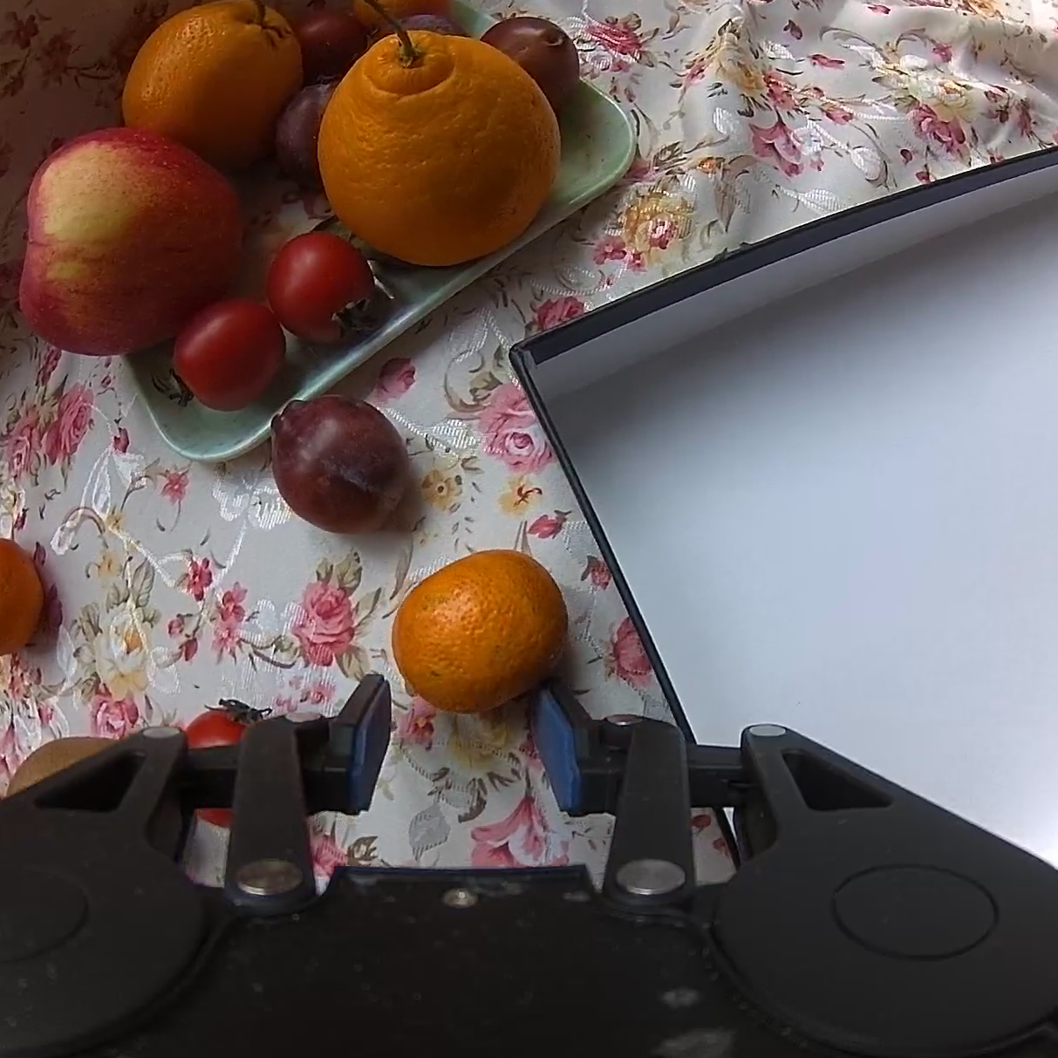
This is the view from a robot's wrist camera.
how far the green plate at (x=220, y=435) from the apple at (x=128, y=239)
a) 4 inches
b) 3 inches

b

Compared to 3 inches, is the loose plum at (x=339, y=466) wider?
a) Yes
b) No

b

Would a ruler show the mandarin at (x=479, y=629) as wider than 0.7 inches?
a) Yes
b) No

a

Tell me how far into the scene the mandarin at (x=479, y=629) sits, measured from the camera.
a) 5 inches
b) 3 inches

a

